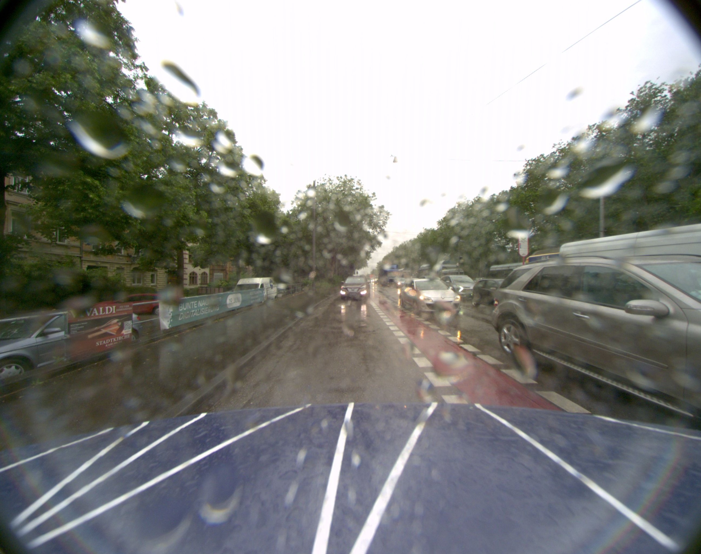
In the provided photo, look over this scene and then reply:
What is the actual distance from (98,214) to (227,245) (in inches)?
484

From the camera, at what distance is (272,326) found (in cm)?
809

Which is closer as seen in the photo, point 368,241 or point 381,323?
point 381,323

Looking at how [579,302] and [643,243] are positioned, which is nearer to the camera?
[579,302]

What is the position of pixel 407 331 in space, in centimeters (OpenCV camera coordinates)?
(166, 156, 739)

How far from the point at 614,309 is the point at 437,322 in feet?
21.8

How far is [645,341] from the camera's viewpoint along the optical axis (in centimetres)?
241

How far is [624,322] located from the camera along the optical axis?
2.50 m

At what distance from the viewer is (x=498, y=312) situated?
4945 millimetres

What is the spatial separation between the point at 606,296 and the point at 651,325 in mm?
1004

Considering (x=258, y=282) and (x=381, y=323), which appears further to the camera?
(x=258, y=282)

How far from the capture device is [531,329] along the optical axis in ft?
12.8

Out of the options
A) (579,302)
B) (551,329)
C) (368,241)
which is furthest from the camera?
(368,241)

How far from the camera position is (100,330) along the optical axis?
14.6ft

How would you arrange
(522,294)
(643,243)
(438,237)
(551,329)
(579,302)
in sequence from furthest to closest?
1. (438,237)
2. (643,243)
3. (522,294)
4. (551,329)
5. (579,302)

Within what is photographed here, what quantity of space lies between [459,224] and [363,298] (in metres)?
46.2

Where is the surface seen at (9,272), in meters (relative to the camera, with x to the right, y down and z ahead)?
(-13.90, -0.29, 9.98)

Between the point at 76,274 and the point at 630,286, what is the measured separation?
27.1 metres

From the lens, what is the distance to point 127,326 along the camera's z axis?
5060mm

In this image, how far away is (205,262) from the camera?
29076 millimetres

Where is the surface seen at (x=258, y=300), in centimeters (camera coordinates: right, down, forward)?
(-471, 105, 1237)

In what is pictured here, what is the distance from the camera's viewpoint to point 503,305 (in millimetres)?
4756

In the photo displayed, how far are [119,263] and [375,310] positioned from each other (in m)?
32.5
